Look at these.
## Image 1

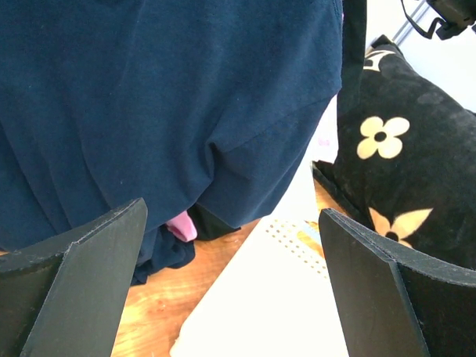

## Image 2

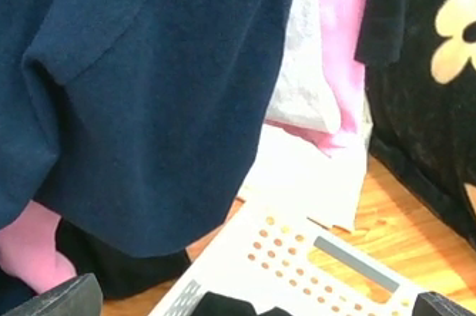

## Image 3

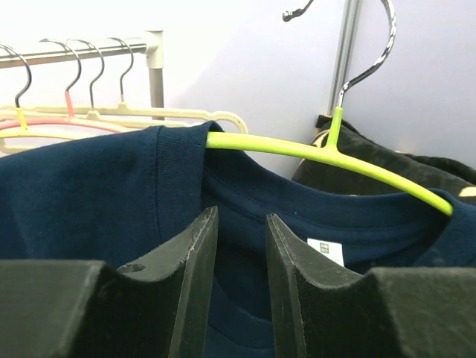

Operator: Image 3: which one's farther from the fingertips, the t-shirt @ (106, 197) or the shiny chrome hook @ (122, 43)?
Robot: The shiny chrome hook
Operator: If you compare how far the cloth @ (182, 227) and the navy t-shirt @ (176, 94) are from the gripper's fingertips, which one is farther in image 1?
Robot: The cloth
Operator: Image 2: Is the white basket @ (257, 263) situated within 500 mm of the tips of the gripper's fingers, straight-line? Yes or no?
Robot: Yes
